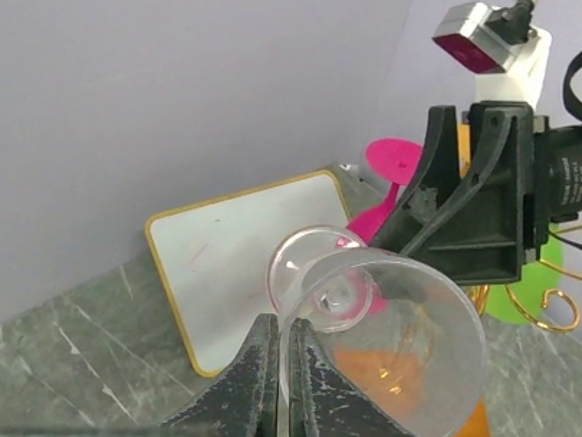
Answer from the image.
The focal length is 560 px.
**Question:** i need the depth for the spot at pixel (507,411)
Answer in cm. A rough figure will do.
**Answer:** 75 cm

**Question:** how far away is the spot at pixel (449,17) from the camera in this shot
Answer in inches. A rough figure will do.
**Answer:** 14 in

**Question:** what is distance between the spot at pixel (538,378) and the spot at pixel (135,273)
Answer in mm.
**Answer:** 603 mm

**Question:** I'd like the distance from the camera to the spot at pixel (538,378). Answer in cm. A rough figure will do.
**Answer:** 80 cm

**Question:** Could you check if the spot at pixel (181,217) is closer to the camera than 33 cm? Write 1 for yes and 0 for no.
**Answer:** 0

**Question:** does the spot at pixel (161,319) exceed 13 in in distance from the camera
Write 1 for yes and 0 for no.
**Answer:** 1

